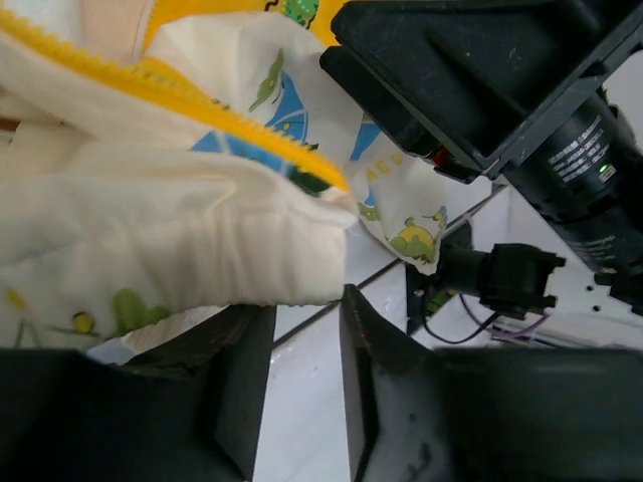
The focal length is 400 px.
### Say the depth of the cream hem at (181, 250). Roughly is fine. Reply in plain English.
Estimated at 12 cm.

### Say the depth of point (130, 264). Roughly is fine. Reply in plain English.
Estimated at 12 cm.

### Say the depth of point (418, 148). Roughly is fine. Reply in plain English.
Estimated at 24 cm.

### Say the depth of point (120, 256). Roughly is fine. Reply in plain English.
Estimated at 11 cm.

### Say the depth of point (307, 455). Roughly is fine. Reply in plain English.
Estimated at 40 cm.

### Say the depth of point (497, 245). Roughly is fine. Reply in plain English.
Estimated at 50 cm.

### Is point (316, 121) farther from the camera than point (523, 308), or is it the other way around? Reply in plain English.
I think point (523, 308).

